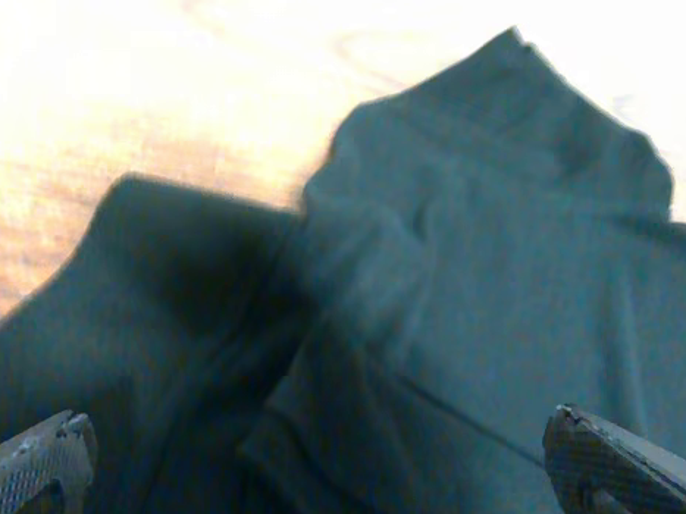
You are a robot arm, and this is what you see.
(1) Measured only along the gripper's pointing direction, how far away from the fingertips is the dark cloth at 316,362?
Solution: 2.8 in.
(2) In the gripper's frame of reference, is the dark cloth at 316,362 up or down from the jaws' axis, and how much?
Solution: Down: 1.5 in.
